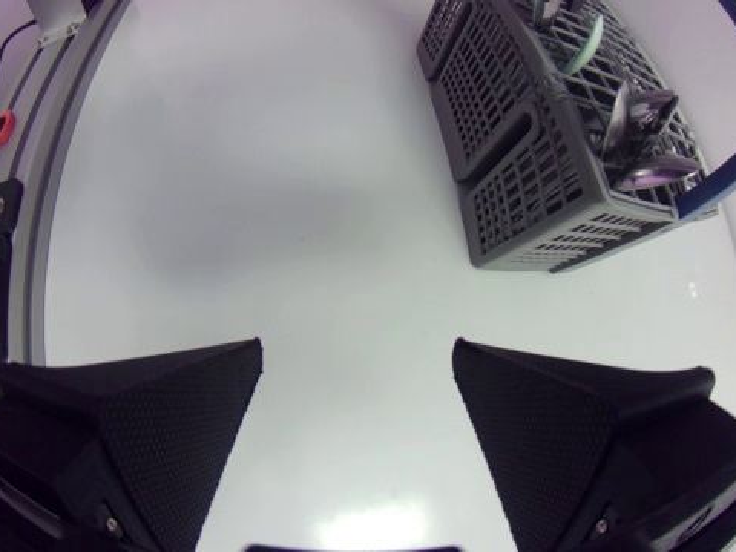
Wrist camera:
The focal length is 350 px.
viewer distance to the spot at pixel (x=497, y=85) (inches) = 7
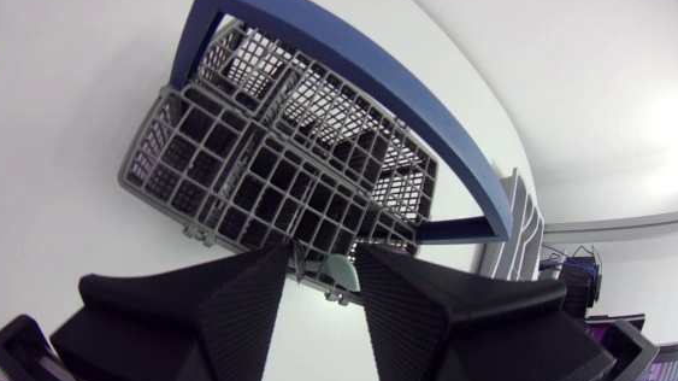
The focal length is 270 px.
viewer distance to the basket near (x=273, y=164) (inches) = 6
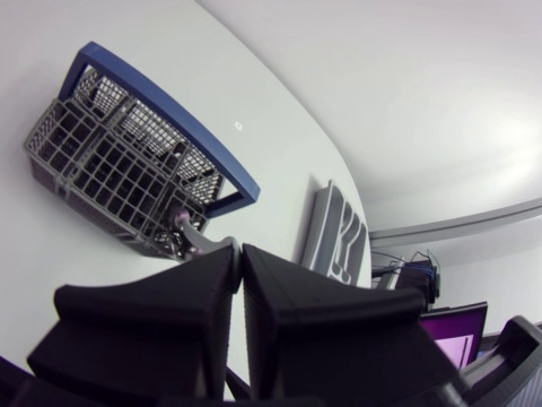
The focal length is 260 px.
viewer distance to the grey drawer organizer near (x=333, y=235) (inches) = 27
